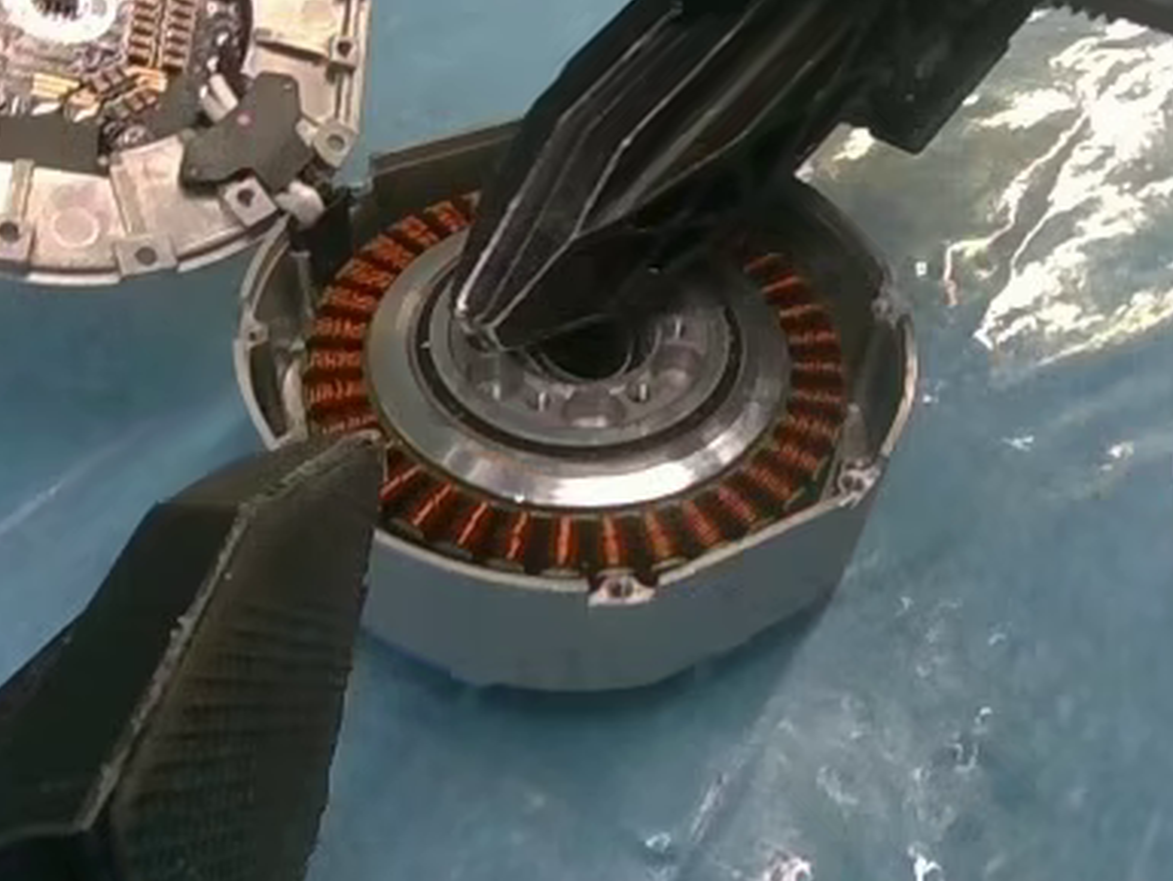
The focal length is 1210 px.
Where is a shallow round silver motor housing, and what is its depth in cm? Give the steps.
Position in the image: (616, 504)
Edges: (240, 361), (875, 478)
Span in the image = sqrt((875 - 240)^2 + (478 - 361)^2) = 646 px
Real span: about 8.4 cm
Depth = focal length * real span / span in the image = 1210 * 8.4 / 646 = 15.7 cm
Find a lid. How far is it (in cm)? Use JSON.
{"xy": [25, 10], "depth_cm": 17.0}
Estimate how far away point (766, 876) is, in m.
0.149
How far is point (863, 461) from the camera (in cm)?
15.7
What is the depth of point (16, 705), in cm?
6.5
